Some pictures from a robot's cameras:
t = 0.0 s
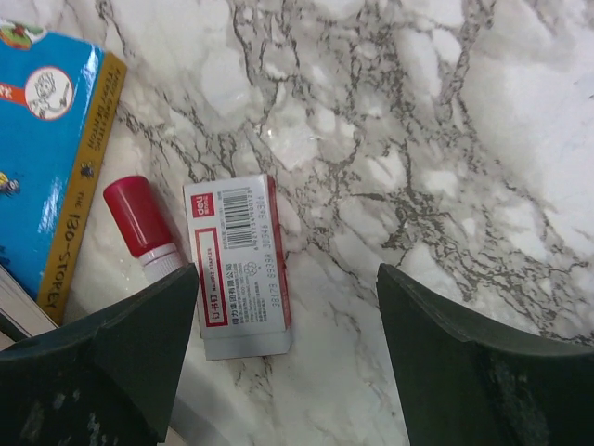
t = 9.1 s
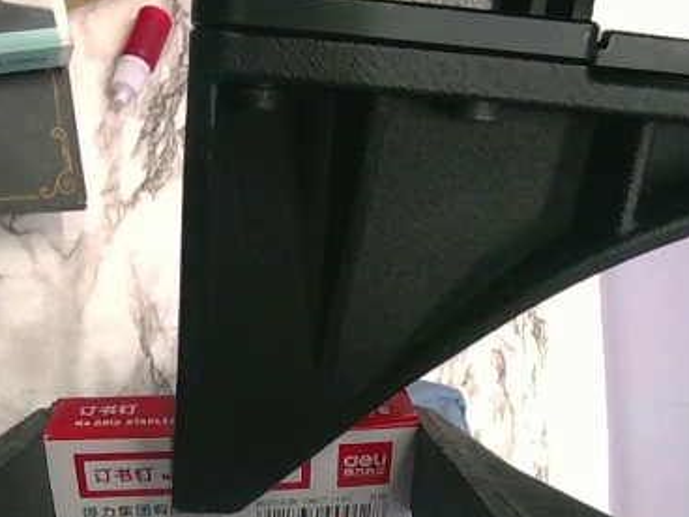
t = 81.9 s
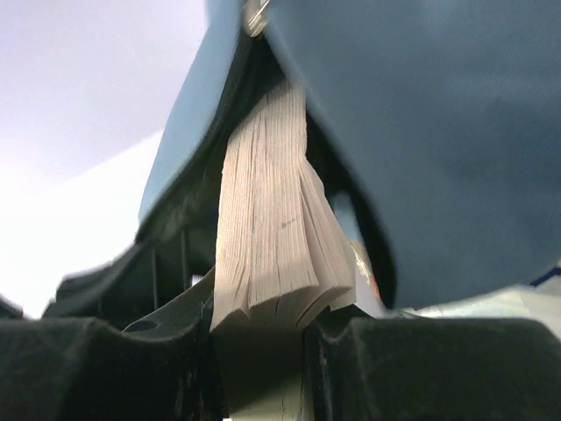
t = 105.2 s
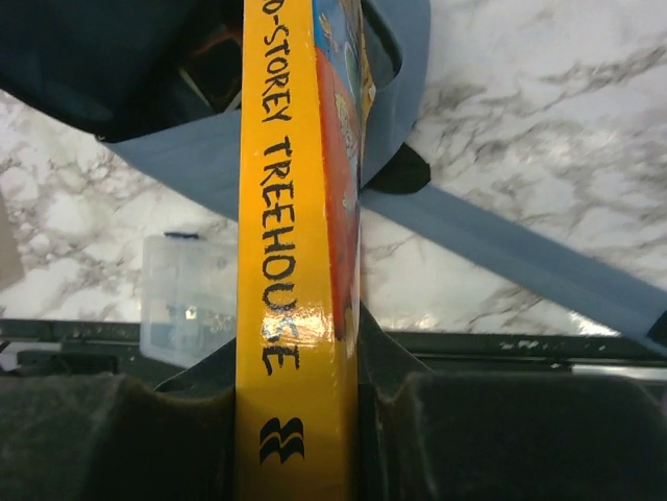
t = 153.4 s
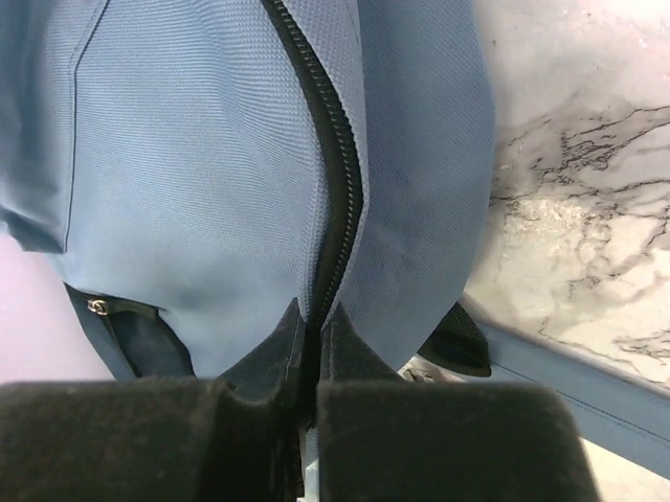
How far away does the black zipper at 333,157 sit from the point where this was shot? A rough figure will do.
94 mm
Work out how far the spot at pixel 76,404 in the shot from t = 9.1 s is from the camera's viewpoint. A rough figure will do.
131 mm
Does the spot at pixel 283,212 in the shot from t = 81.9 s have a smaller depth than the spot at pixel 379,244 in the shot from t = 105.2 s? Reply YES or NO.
YES
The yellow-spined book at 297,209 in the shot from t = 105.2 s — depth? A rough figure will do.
80 mm
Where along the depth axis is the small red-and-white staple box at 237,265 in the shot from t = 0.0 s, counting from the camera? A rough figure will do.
157 mm
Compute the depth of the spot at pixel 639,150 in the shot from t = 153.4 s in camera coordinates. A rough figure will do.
147 mm
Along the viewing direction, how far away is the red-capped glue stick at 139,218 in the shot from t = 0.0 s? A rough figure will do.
159 mm
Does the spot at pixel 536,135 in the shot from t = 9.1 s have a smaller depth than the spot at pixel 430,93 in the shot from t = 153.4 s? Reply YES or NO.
YES
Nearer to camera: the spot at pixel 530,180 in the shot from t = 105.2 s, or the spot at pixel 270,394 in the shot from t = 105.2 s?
The spot at pixel 270,394 in the shot from t = 105.2 s
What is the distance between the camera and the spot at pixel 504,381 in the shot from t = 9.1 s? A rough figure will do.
559 mm
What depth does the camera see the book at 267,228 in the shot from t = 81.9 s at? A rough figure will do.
92 mm
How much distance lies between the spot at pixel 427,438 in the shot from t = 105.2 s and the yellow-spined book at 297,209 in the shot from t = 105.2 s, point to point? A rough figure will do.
54 mm
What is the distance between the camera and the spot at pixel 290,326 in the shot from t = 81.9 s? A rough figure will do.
85 mm
